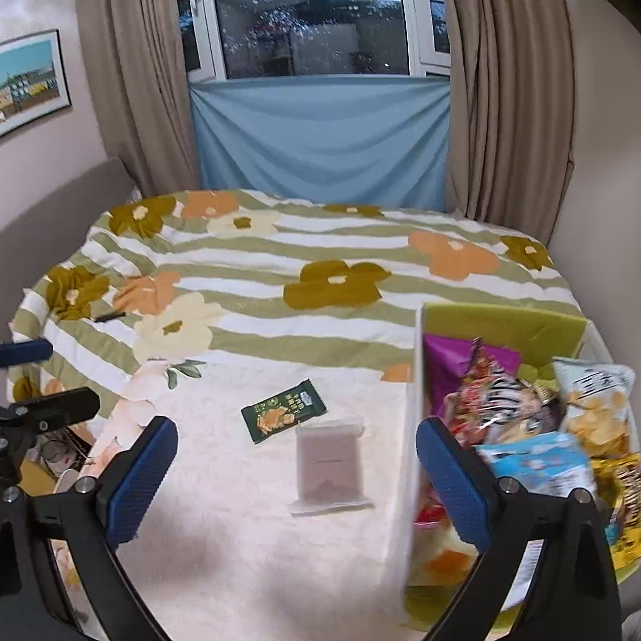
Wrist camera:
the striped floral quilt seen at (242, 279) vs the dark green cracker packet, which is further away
That's the striped floral quilt.
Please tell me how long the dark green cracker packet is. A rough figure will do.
0.10 meters end to end.
